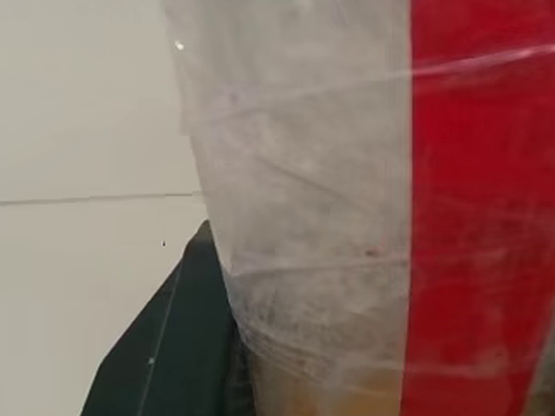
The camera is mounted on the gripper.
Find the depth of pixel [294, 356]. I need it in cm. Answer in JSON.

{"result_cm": 6.3}

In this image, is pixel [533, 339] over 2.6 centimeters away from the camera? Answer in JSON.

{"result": true}

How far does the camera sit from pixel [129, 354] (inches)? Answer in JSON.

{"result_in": 2.5}

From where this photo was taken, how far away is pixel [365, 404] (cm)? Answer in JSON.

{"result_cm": 6.2}

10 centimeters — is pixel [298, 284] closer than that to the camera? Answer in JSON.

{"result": true}

